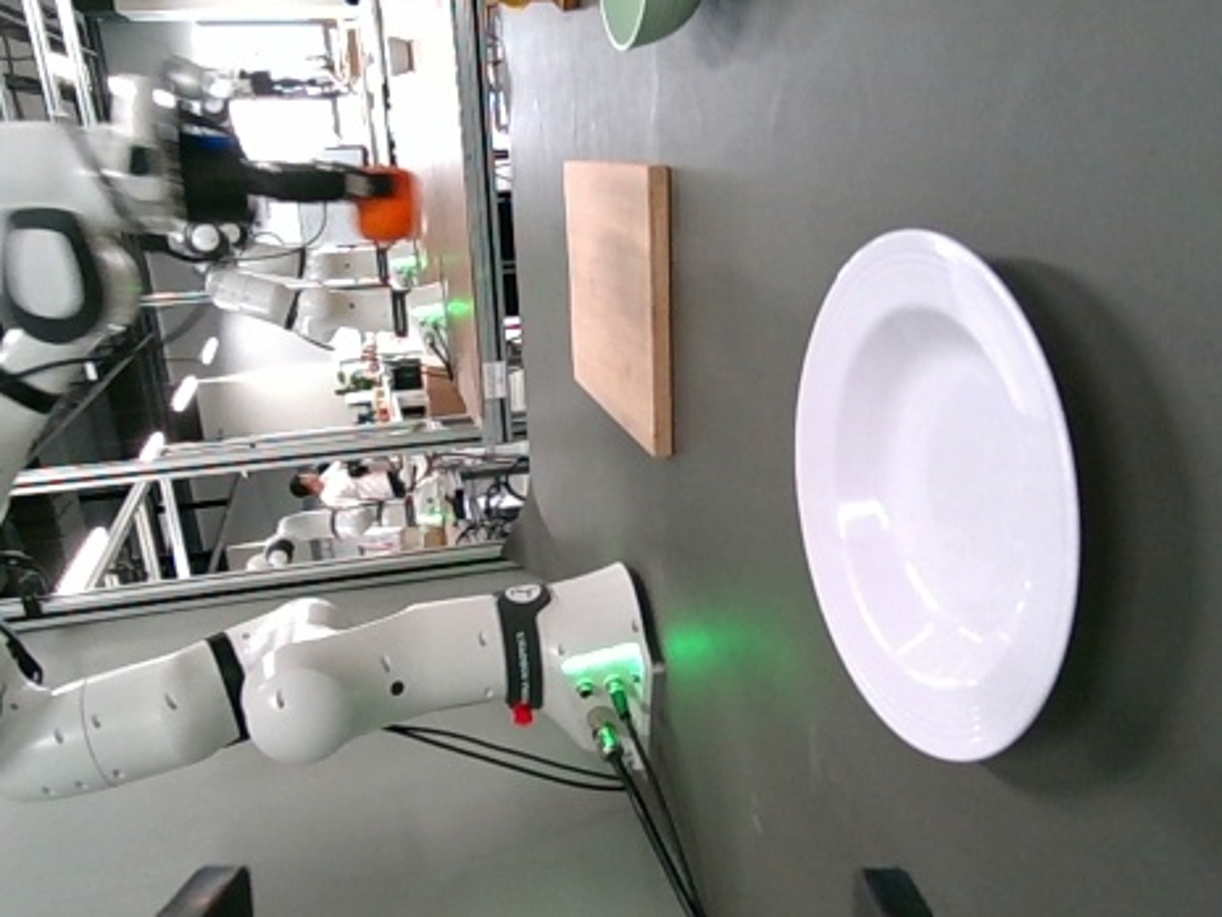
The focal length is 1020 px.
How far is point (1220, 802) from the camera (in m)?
0.321
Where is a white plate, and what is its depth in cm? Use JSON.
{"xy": [936, 451], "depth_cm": 44.9}
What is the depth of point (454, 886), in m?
0.994
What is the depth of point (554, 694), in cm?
102.0
